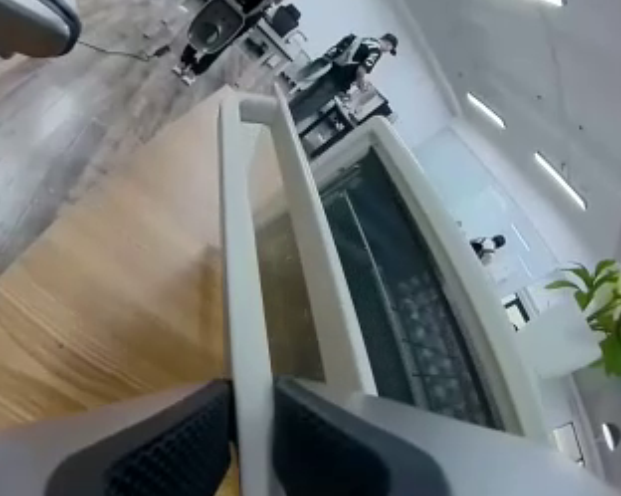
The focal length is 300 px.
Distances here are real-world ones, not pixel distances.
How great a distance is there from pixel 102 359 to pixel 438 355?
10.69 inches

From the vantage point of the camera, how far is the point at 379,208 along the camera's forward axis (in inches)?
11.97

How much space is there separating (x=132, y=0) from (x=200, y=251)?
11.498 feet

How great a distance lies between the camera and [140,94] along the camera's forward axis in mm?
1629

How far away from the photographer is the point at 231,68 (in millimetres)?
3365

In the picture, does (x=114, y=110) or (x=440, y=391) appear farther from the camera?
(x=114, y=110)

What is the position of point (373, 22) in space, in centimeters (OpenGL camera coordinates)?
(130.9, 416.2, -488.6)

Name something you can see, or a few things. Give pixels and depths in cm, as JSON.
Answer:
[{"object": "door handle", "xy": [249, 315], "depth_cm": 11.8}]

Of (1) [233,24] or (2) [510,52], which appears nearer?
(1) [233,24]

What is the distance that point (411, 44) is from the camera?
5.172 meters

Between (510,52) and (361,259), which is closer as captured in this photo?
(361,259)

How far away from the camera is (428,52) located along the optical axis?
527.8 cm

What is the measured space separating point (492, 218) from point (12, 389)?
605.8 centimetres

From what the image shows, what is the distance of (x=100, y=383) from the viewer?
0.200 metres

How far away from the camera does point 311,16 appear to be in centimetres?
476.8

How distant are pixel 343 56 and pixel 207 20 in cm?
163.0

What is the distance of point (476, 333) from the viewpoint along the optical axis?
192 millimetres

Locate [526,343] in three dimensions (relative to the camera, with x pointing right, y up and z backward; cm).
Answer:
(21.0, -9.1, -26.2)
